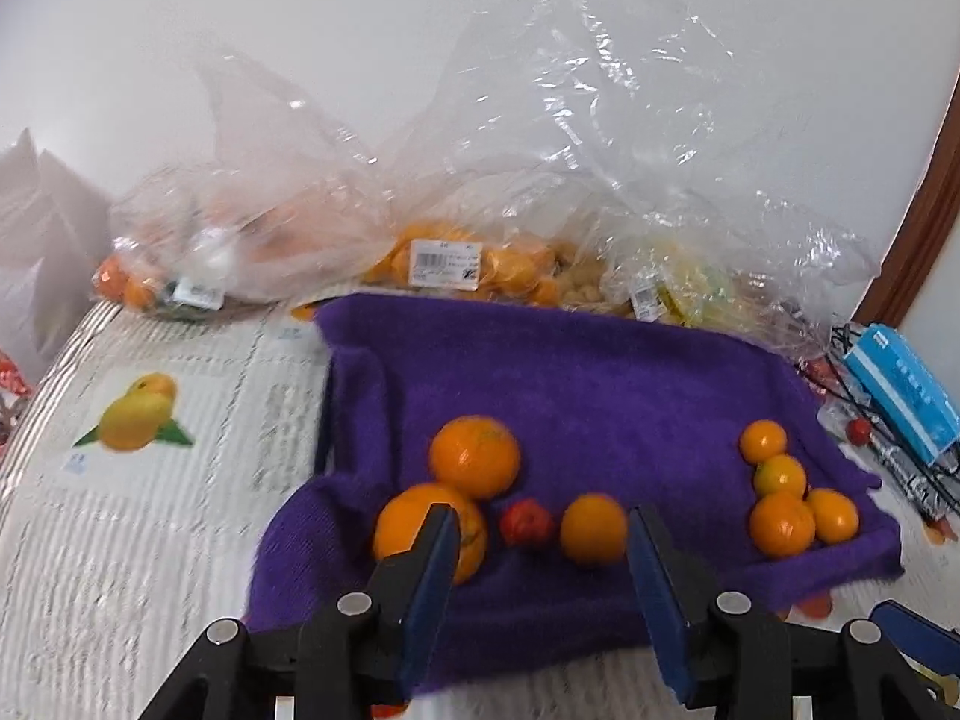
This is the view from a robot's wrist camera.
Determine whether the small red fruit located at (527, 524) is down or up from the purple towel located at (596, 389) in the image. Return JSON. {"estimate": "down"}
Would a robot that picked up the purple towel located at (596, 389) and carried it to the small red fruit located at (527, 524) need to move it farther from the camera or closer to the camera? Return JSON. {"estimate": "closer"}
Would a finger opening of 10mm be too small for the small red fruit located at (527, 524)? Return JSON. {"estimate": true}
